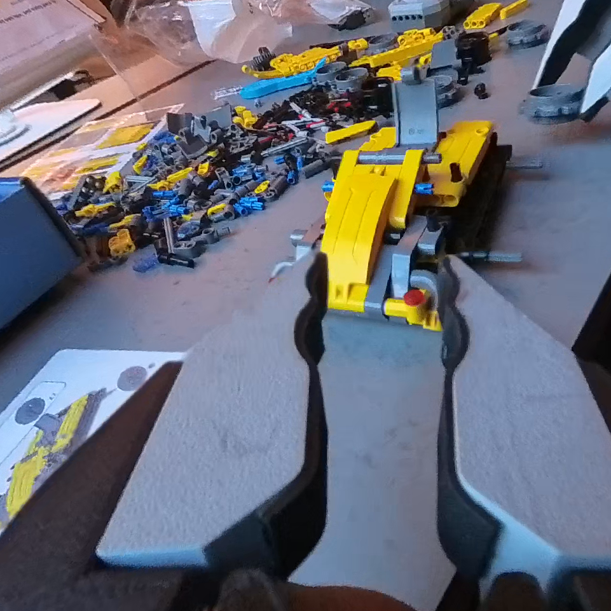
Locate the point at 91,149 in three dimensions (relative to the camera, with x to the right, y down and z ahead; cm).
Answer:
(-20.2, -15.5, 54.9)

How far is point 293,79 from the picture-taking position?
514 mm

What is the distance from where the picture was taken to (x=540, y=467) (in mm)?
69

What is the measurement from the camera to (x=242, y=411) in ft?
0.28

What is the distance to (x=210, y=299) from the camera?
0.28 m

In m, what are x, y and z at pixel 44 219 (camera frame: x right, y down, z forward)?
(-0.143, -0.049, 0.320)

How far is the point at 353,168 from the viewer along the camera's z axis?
0.784 ft

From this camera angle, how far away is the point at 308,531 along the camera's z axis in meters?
0.07

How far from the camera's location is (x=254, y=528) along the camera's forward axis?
0.224 feet

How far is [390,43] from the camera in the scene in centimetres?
49.3

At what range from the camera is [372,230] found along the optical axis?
21.2cm
